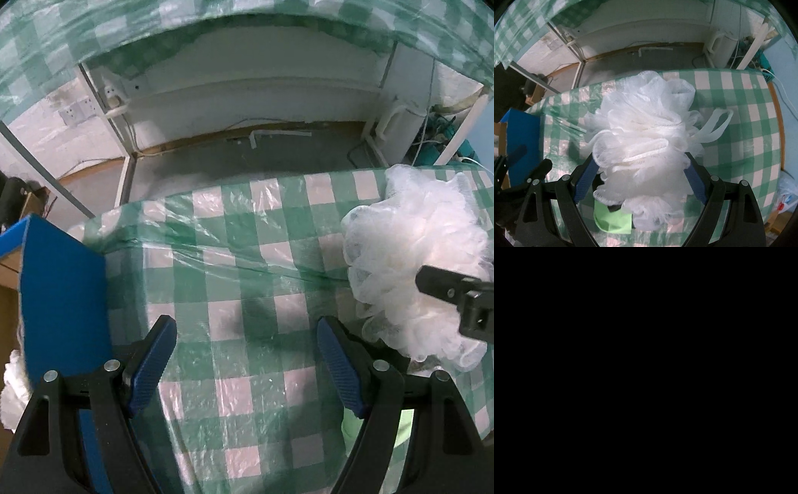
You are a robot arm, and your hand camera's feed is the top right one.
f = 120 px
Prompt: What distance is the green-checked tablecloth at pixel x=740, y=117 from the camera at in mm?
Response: 167 millimeters.

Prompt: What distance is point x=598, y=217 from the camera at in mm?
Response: 143 millimeters.

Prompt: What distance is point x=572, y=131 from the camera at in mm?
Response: 219 millimeters.

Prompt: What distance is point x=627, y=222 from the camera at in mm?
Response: 130 millimeters.

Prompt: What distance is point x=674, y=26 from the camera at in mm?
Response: 478 millimeters.

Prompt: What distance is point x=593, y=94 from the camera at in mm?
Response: 219 millimeters.

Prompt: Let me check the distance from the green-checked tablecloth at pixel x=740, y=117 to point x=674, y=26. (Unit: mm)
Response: 619 millimeters.

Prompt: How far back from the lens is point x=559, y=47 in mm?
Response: 553 millimeters.

